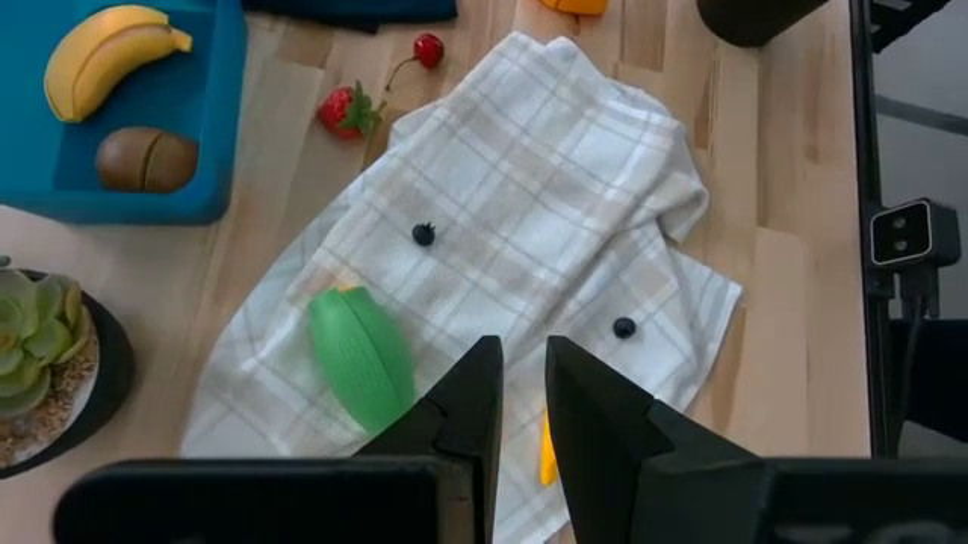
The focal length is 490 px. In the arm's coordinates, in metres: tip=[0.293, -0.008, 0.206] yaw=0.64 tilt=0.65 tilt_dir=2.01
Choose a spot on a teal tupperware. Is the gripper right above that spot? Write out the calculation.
Teal tupperware: pixel (217, 114)
Where the gripper would land: (455, 399)
Offset right in the image ≈ -0.151 m
Offset up in the image ≈ 0.165 m
Image right, in the arm's axes = (cos(yaw), sin(yaw)) = (cos(0.64), sin(0.64)) = (0.802, 0.597)
Image up, in the arm's axes = (-sin(yaw), cos(yaw)) = (-0.597, 0.802)
Move = offset right × image right + offset up × image up = -0.151 × (0.802, 0.597) + 0.165 × (-0.597, 0.802) = (-0.220, 0.042) m
Target = tip + move = (0.293, -0.008) + (-0.220, 0.042) = (0.073, 0.034) m
Distance to move = √((-0.220)² + 0.042²) = 0.224 m
Lined up (within 0.02 m)? 0.224 ≥ 0.02, so no
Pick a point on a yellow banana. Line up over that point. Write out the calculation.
Yellow banana: pixel (111, 55)
Where the gripper would land: (455, 399)
Offset right in the image ≈ -0.225 m
Offset up in the image ≈ 0.210 m
Image right, in the arm's axes = (cos(yaw), sin(yaw)) = (cos(0.64), sin(0.64)) = (0.802, 0.597)
Image up, in the arm's axes = (-sin(yaw), cos(yaw)) = (-0.597, 0.802)
Move = offset right × image right + offset up × image up = -0.225 × (0.802, 0.597) + 0.210 × (-0.597, 0.802) = (-0.306, 0.034) m
Target = tip + move = (0.293, -0.008) + (-0.306, 0.034) = (-0.013, 0.026) m
Distance to move = √((-0.306)² + 0.034²) = 0.308 m
Lined up to begin with (within 0.02 m)? 0.308 ≥ 0.02, so no
